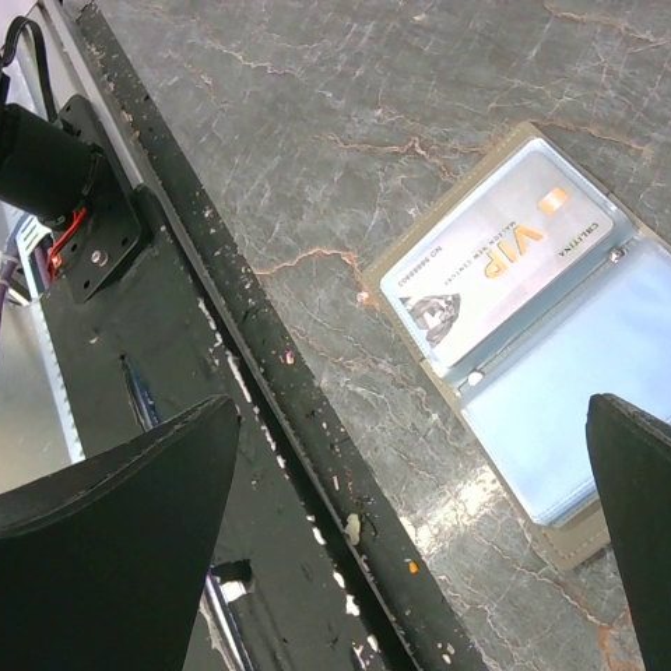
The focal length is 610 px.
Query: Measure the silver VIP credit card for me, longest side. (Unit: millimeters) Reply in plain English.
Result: It measures roughly 92 mm.
